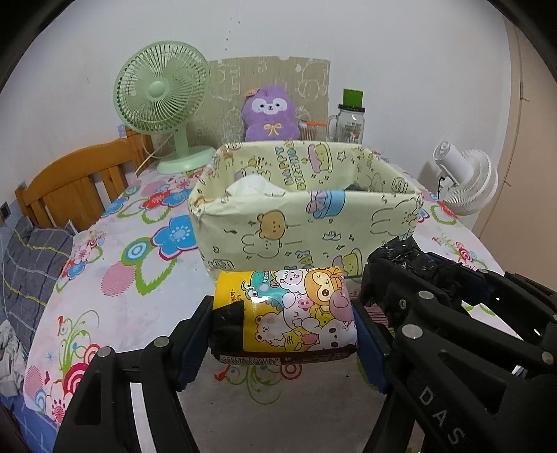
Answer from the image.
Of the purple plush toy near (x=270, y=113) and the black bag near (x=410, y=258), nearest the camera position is the black bag.
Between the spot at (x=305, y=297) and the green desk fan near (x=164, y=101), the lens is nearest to the spot at (x=305, y=297).
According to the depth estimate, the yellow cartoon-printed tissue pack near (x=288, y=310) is 0.102 meters from the camera.
